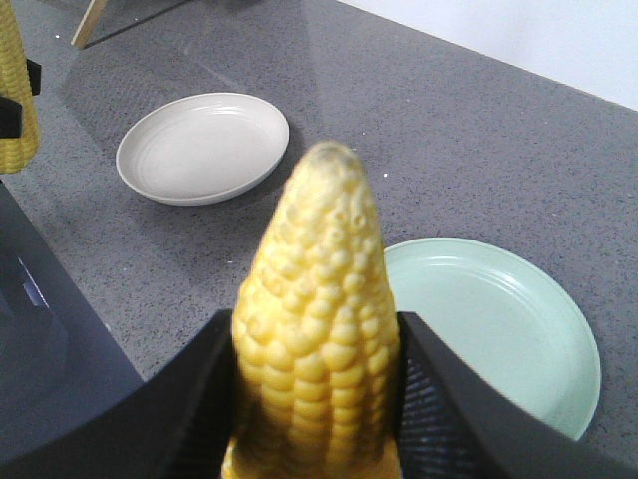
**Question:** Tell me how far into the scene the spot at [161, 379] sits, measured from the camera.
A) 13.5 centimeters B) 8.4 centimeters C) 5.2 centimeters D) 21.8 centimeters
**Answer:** B

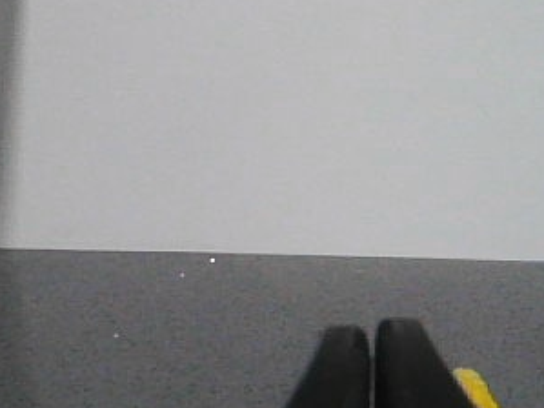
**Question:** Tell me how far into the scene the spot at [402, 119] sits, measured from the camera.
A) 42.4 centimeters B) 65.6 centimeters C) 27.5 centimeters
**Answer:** B

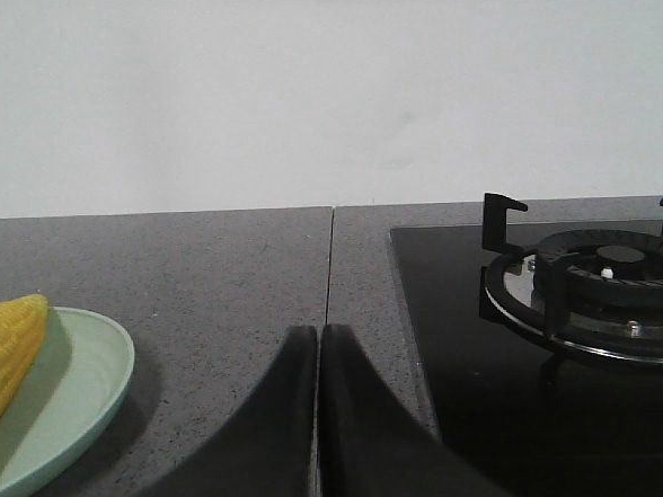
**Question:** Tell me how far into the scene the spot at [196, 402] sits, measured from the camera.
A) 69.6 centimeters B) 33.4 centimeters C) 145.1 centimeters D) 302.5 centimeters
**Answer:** B

